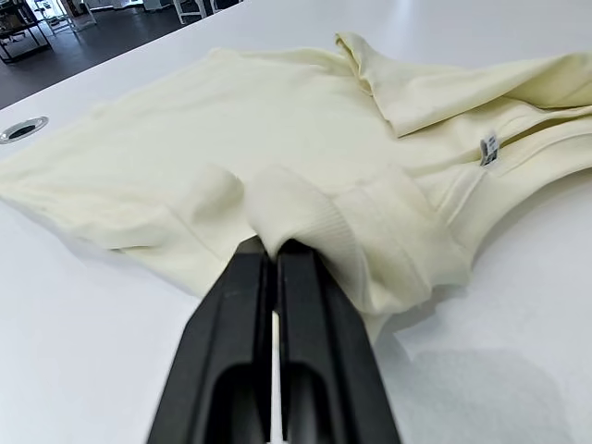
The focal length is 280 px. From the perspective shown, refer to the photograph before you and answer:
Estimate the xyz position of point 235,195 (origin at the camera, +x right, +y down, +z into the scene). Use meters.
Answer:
(-0.038, -0.024, 0.177)

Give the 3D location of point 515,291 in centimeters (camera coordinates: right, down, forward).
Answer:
(10.0, 2.6, 12.8)

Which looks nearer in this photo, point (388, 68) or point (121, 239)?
point (121, 239)

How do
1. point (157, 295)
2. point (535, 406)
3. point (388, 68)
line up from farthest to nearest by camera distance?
point (388, 68) → point (157, 295) → point (535, 406)

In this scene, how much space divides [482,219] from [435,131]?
0.329ft

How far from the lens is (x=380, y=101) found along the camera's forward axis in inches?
9.33

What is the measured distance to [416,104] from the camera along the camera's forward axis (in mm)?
221

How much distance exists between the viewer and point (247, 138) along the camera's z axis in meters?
0.250

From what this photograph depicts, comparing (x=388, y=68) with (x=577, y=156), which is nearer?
(x=577, y=156)

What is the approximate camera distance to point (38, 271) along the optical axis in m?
0.178

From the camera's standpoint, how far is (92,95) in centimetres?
38.4

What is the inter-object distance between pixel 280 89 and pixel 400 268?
27.1 cm

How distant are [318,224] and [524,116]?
0.200 m

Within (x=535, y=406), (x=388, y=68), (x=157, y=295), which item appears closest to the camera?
(x=535, y=406)

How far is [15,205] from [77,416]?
0.676 ft

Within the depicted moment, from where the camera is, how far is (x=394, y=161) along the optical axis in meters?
0.191

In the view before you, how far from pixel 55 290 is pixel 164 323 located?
0.080 m

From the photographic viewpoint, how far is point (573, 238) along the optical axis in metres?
0.142

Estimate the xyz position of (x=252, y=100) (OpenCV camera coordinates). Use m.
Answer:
(-0.046, -0.142, 0.298)

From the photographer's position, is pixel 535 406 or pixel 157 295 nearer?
pixel 535 406

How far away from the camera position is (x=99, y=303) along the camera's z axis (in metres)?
0.156

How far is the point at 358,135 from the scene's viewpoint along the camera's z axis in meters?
0.228

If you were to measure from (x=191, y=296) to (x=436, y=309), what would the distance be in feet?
0.394
